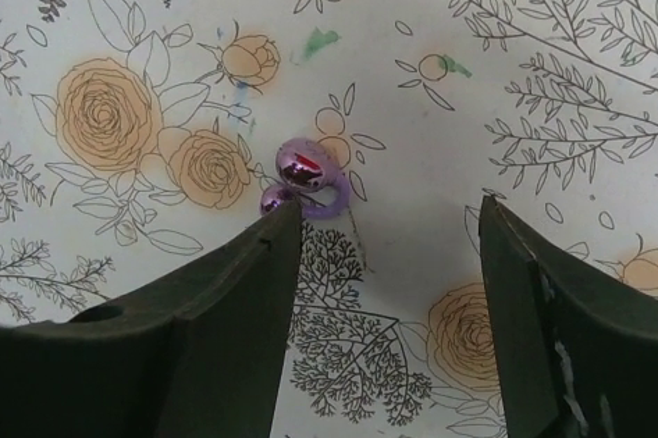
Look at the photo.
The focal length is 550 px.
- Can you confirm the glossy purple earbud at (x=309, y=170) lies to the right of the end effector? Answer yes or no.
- no
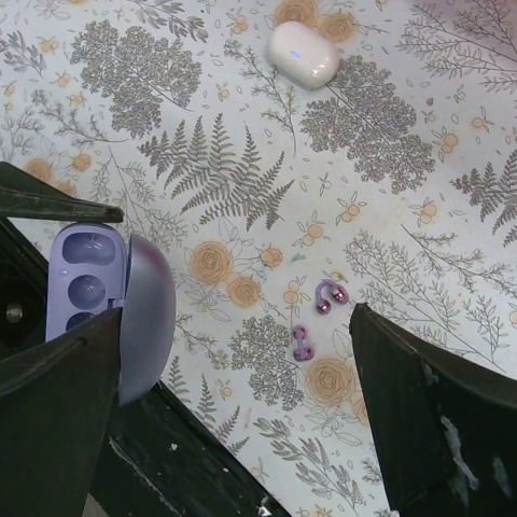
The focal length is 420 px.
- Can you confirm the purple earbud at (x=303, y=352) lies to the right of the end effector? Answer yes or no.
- yes
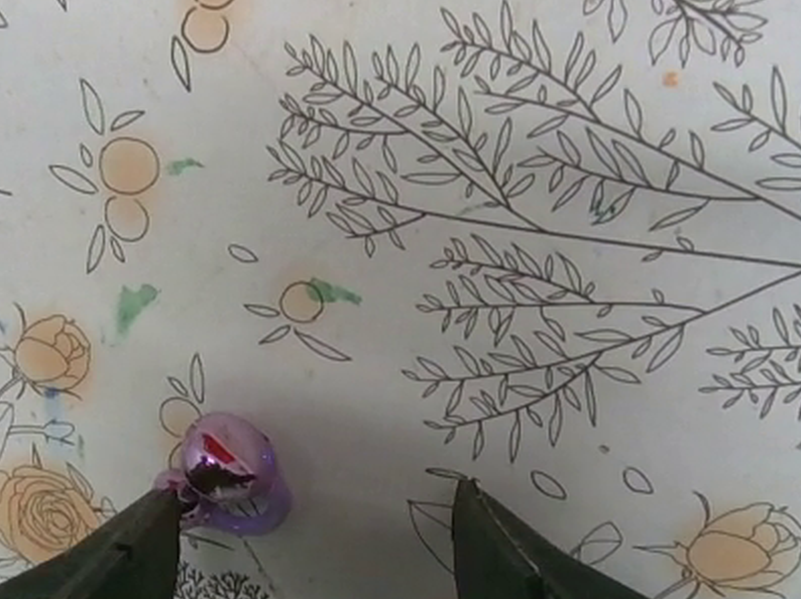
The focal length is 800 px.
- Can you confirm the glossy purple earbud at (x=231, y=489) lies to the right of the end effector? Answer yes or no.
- no
